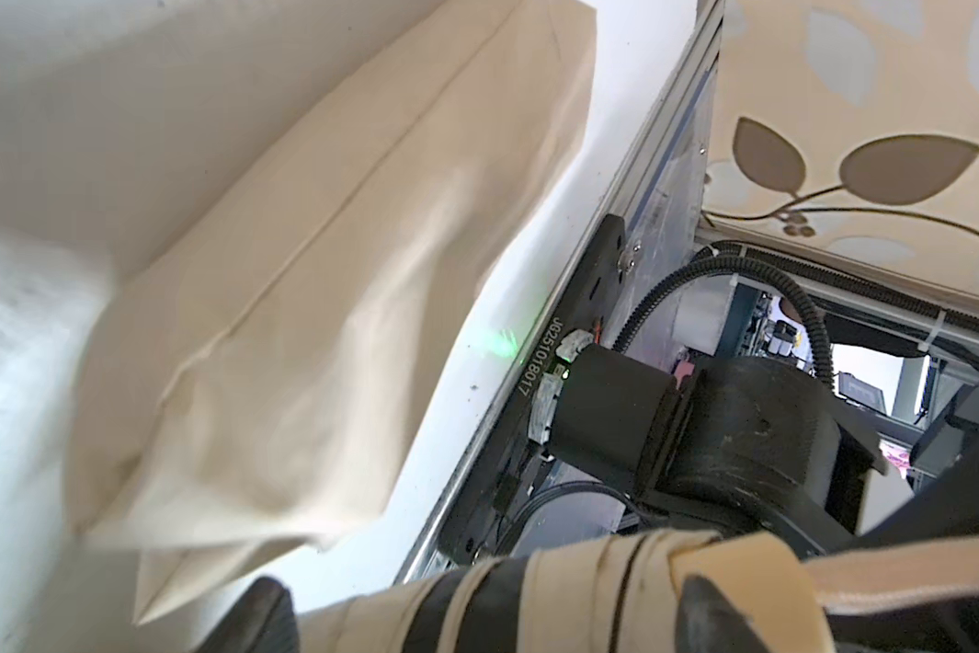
Q: is it lined up with the striped umbrella near <464, 647> within 1 cm or not
Answer in JSON.
A: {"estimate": false}
Q: Still short of the striped umbrella near <464, 647> after the jaws advance 3.1 cm straight ahead? Answer in JSON.
A: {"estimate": false}
